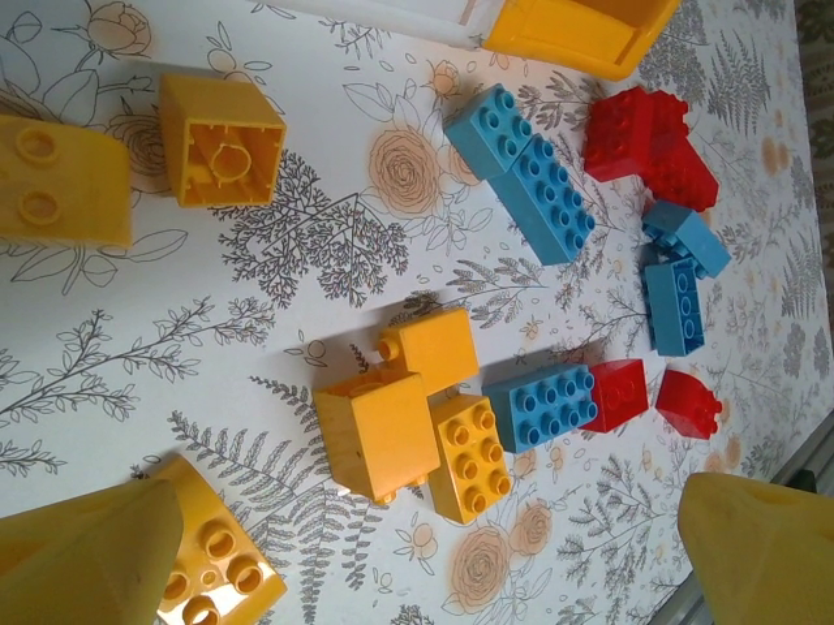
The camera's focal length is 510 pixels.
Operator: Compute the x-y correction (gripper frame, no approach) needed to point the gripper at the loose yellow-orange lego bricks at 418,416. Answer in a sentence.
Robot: It's 3 millimetres to the left and 47 millimetres down in the gripper's frame.
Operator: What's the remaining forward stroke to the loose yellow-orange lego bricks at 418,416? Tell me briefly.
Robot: 86 millimetres forward.
